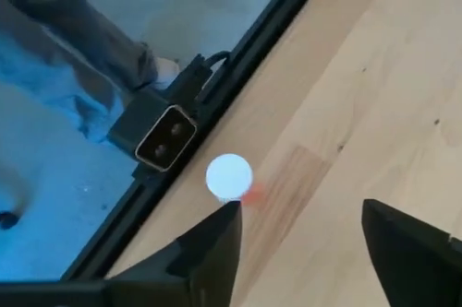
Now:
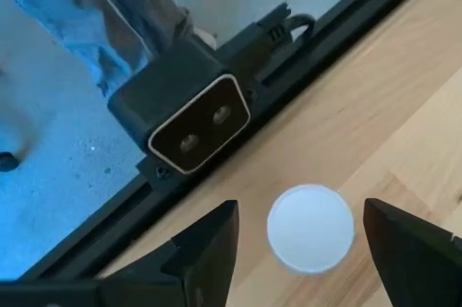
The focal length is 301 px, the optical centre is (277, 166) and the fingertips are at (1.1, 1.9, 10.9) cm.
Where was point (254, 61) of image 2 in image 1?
[190, 92]
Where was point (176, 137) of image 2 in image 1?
[152, 148]
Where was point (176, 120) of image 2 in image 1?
[149, 136]
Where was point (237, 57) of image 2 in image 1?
[177, 94]
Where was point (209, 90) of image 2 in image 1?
[164, 116]
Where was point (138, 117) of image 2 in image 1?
[125, 140]
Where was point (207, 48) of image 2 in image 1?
[158, 93]
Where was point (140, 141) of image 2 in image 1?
[131, 154]
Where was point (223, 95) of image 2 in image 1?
[173, 117]
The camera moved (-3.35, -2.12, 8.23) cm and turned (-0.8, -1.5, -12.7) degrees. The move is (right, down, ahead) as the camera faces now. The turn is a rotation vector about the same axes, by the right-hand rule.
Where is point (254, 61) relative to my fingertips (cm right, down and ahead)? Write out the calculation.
In image 1: (190, 92)
Lens distortion: small
Without the rotation = (190, 92) rotated by (0.8, 1.5, 12.7) degrees = (217, 72)
Parallax in x = 217 - 254 = -37 px
Pixels from centre = 217 - 277 = -60 px
Depth = (focal length * move right - pixels from centre * move ahead) / parallax = (301 * (-3.35) - (-60) * 8.23) / (-37) = (-1008.35 - (-493.8)) / (-37) = -514.55 / (-37) = 13.9 cm
Right of the camera = (x - centre x) * depth / focal length = (254 - 277) * 13.9 / 301 = -1.1 cm
Down from the camera = (y - centre y) * depth / focal length = (61 - 166) * 13.9 / 301 = -4.8 cm
From the fingertips = (right, down, depth) - fingertips = (-1.1, -4.8, 13.9) - (1.1, 1.9, 10.9) = (-2.2, -6.7, 3.0) cm
Between the fingers? no
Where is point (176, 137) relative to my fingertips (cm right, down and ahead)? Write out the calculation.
In image 1: (152, 148)
Lens distortion: small
Without the rotation = (152, 148) rotated by (0.8, 1.5, 12.7) degrees = (168, 118)
Parallax in y = 118 - 137 = -19 px
Pixels from centre = 118 - 166 = -48 px
Depth = (focal length * move down - pixels from centre * move ahead) / parallax = (301 * (-2.12) - (-48) * 8.23) / (-19) = (-638.12 - (-395.04)) / (-19) = -243.08 / (-19) = 12.8 cm
Right of the camera = (x - centre x) * depth / focal length = (176 - 277) * 12.8 / 301 = -4.3 cm
Down from the camera = (y - centre y) * depth / focal length = (137 - 166) * 12.8 / 301 = -1.2 cm
From the fingertips = (right, down, depth) - fingertips = (-4.3, -1.2, 12.8) - (1.1, 1.9, 10.9) = (-5.4, -3.1, 1.9) cm
Between the fingers? no
